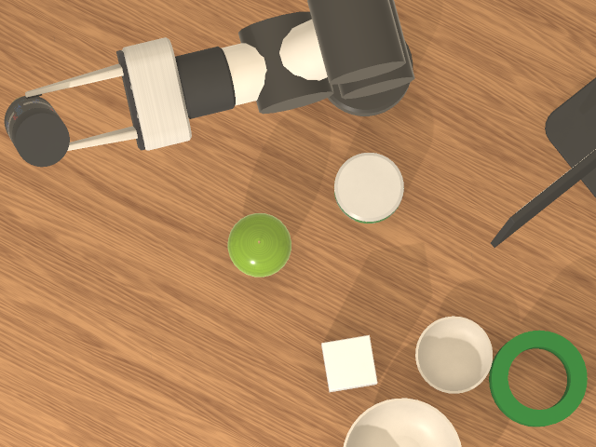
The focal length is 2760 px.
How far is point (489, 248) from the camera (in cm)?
339.7
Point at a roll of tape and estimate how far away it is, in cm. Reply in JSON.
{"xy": [570, 365], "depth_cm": 333.5}
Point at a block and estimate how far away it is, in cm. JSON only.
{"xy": [349, 363], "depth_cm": 332.6}
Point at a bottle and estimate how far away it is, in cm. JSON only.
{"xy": [36, 131], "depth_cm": 303.8}
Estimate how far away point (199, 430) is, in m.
3.377
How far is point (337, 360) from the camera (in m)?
3.326
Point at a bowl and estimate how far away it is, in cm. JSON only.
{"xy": [453, 355], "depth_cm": 338.1}
